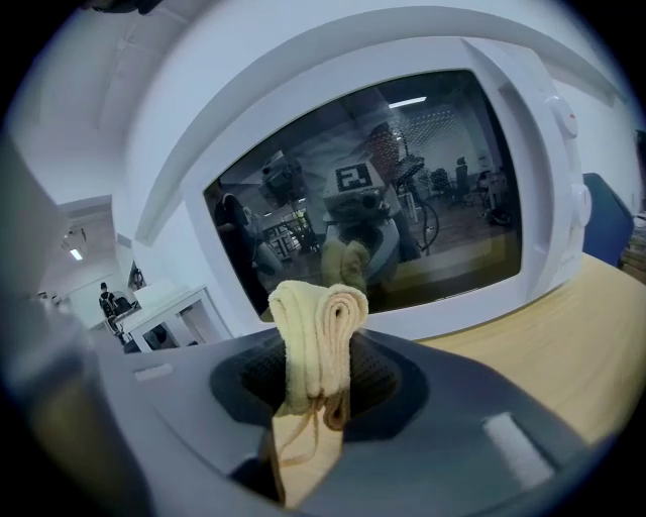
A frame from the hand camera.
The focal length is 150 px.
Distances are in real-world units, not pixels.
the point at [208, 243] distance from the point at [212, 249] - 0.9cm.
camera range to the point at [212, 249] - 15.4cm.
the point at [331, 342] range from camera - 8.7cm.
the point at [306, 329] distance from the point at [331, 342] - 1.8cm.
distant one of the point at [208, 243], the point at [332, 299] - The point at [208, 243].
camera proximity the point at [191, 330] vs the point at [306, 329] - The point at [306, 329].
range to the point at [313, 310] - 9.1cm.
